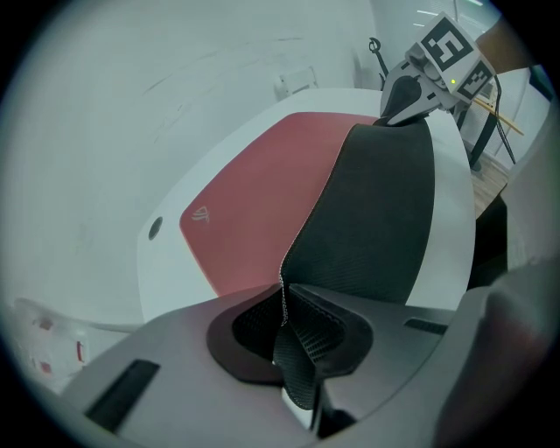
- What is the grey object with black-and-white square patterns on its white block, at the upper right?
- It is another gripper with printed markers on it, holding the edge of the mat.
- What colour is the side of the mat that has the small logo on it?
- The side with the logo is red.
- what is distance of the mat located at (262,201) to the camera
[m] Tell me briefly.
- Somewhere near 0.174 m.
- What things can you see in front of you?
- I can see a partly folded mat, a white table, another gripper with markers, a white wall and a clear plastic bag or wrapper at the lower left.
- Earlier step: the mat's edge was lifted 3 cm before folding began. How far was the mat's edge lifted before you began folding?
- It was lifted 3 cm.
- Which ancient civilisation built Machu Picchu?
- The Inca
